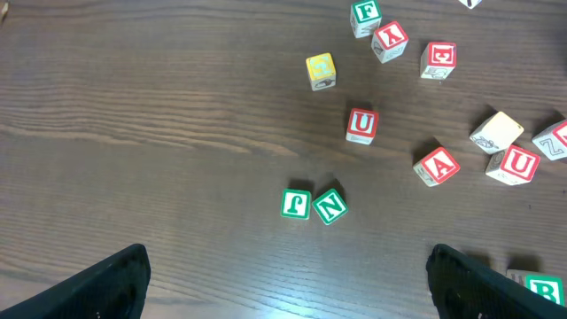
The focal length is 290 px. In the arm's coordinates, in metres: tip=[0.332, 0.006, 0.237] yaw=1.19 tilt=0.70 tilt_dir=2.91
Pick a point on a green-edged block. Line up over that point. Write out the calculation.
Green-edged block: pixel (330, 205)
Spot straight below the gripper: (310, 238)
Gap right in the picture: about 0.022 m
Gap up in the picture: about 0.036 m
Picture right, in the arm's axes = (cos(yaw), sin(yaw)) = (cos(1.19), sin(1.19)) = (0.372, 0.928)
Picture up, in the arm's axes = (-sin(yaw), cos(yaw)) = (-0.928, 0.372)
Move = gap right * picture right + gap up * picture up = 0.022 * (0.372, 0.928) + 0.036 * (-0.928, 0.372) = (-0.025, 0.034) m
Goal = tip + move = (0.332, 0.006) + (-0.025, 0.034) = (0.307, 0.040) m
Distance to move = sqrt((-0.025)^2 + 0.034^2) = 0.042 m
Lined up to begin with (within 0.02 m)? 0.042 >= 0.02, so no
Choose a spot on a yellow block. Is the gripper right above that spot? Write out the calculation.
Yellow block: pixel (320, 62)
Spot straight below the gripper: (310, 238)
Gap right in the picture: about 0.014 m
Gap up in the picture: about 0.204 m
Picture right, in the arm's axes = (cos(yaw), sin(yaw)) = (cos(1.19), sin(1.19)) = (0.372, 0.928)
Picture up, in the arm's axes = (-sin(yaw), cos(yaw)) = (-0.928, 0.372)
Move = gap right * picture right + gap up * picture up = 0.014 * (0.372, 0.928) + 0.204 * (-0.928, 0.372) = (-0.184, 0.089) m
Goal = tip + move = (0.332, 0.006) + (-0.184, 0.089) = (0.148, 0.095) m
Distance to move = sqrt((-0.184)^2 + 0.089^2) = 0.204 m
Lined up (within 0.02 m)? 0.204 >= 0.02, so no
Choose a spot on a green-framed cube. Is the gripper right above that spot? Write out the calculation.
Green-framed cube: pixel (359, 21)
Spot straight below the gripper: (310, 238)
Gap right in the picture: about 0.063 m
Gap up in the picture: about 0.256 m
Picture right, in the arm's axes = (cos(yaw), sin(yaw)) = (cos(1.19), sin(1.19)) = (0.372, 0.928)
Picture up, in the arm's axes = (-sin(yaw), cos(yaw)) = (-0.928, 0.372)
Move = gap right * picture right + gap up * picture up = 0.063 * (0.372, 0.928) + 0.256 * (-0.928, 0.372) = (-0.214, 0.154) m
Goal = tip + move = (0.332, 0.006) + (-0.214, 0.154) = (0.118, 0.160) m
Distance to move = sqrt((-0.214)^2 + 0.154^2) = 0.264 m
Lined up (within 0.02 m)? 0.264 >= 0.02, so no
